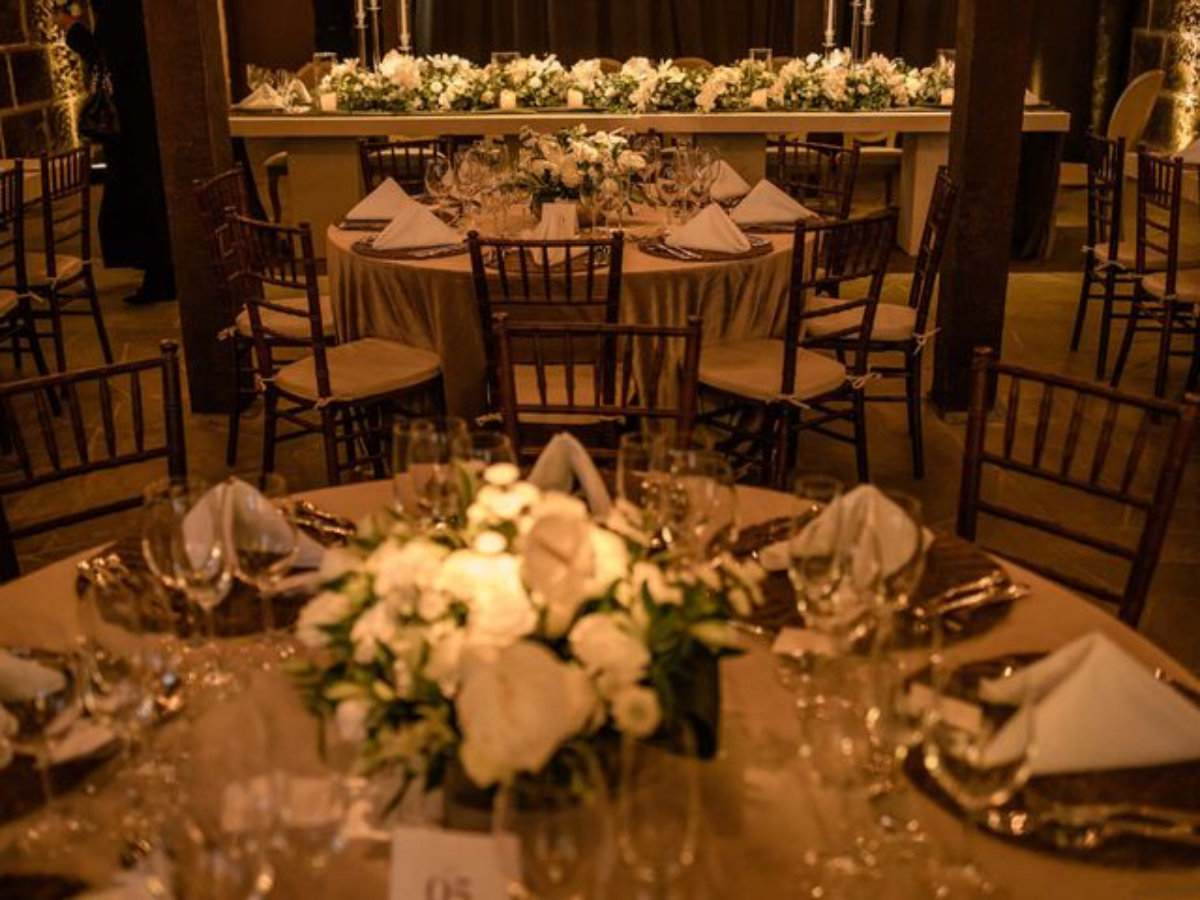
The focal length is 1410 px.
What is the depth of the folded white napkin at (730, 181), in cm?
511.3
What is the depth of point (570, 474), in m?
1.96
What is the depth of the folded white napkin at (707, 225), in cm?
425.0
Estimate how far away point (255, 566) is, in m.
1.87
